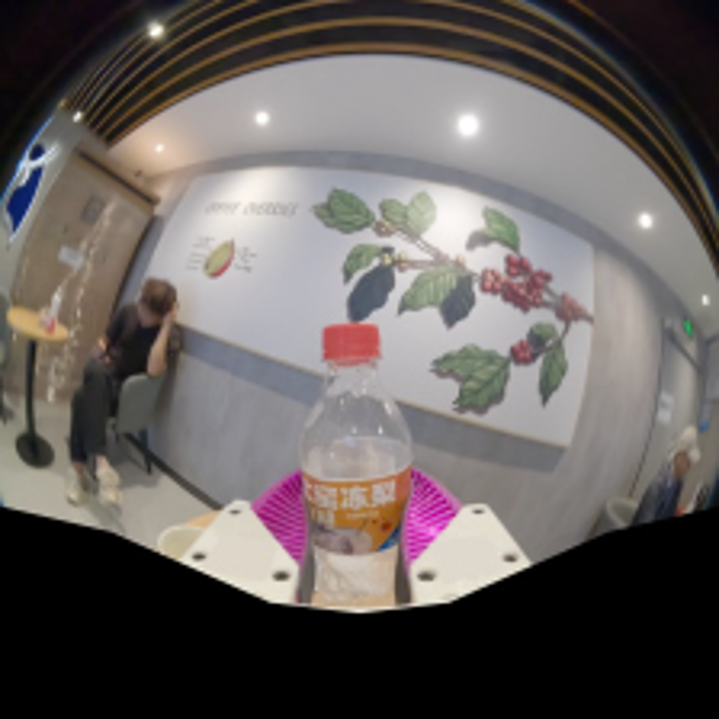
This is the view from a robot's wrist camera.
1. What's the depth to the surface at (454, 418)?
Around 1.23 metres.
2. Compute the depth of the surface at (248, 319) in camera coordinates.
Depth: 1.41 metres.
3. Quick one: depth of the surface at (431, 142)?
About 1.22 metres from the camera.
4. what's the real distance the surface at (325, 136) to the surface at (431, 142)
Approximately 0.69 metres.
